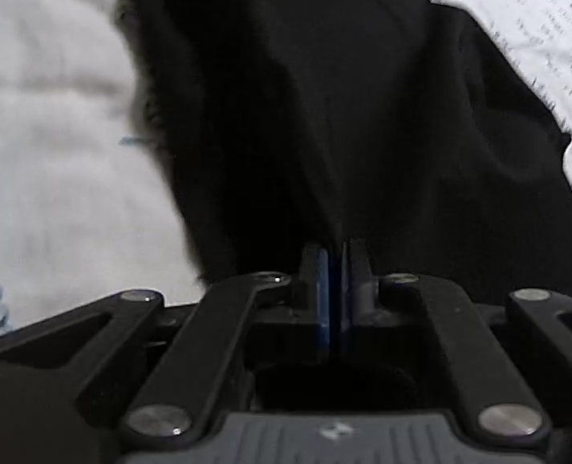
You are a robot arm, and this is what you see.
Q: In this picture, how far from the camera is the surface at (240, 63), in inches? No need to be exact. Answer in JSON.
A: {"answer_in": 8}
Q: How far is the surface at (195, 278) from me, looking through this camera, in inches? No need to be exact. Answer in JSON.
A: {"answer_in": 7}
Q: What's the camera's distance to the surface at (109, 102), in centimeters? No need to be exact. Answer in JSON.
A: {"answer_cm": 20}
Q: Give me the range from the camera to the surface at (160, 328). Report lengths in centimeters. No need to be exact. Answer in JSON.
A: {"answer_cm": 9}
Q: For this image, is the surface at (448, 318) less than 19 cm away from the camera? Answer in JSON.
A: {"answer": true}
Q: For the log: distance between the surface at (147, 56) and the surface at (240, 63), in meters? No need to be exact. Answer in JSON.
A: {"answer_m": 0.04}
